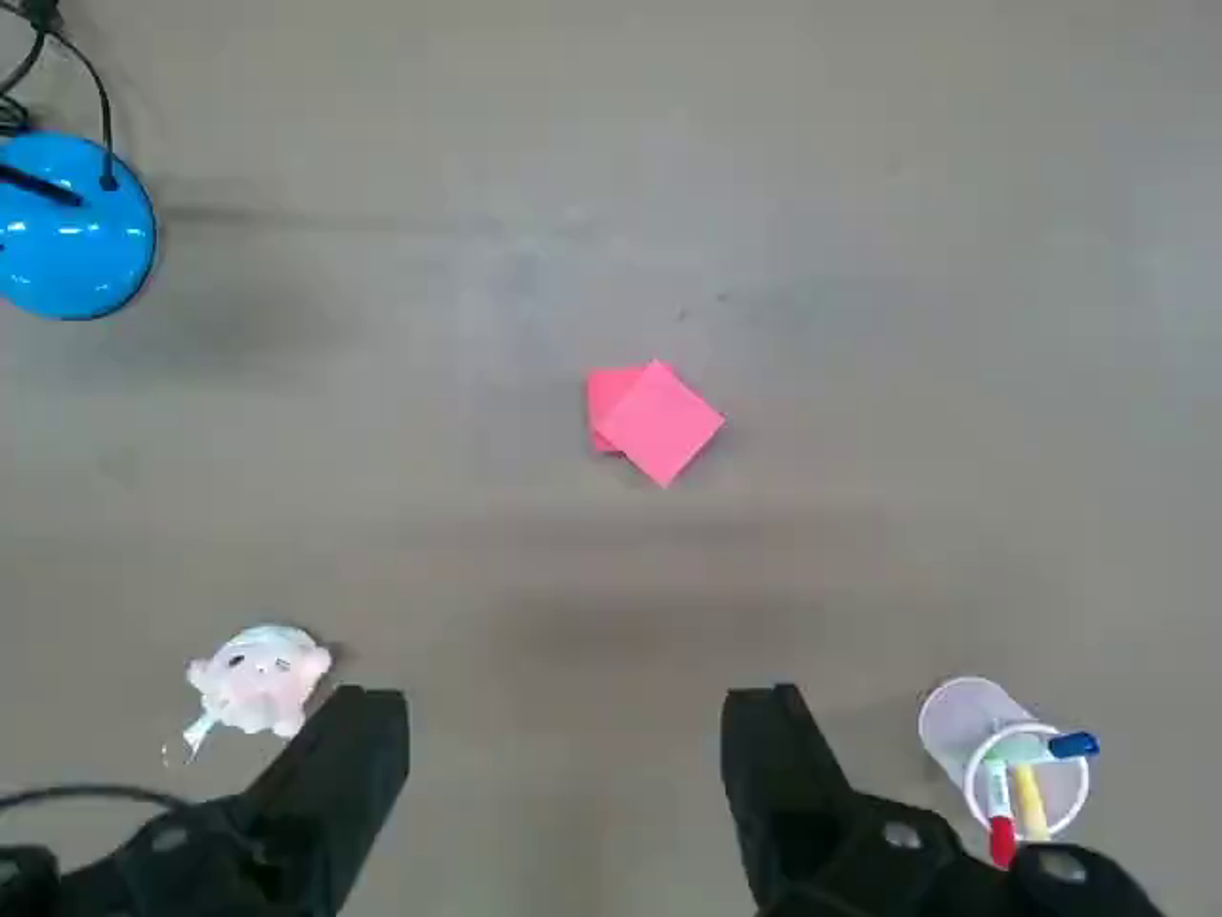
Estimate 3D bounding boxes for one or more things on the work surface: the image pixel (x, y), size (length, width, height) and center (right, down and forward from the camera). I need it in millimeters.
1. small white plush toy: [262, 679], [101, 79, 82], [-272, 171, 576] mm

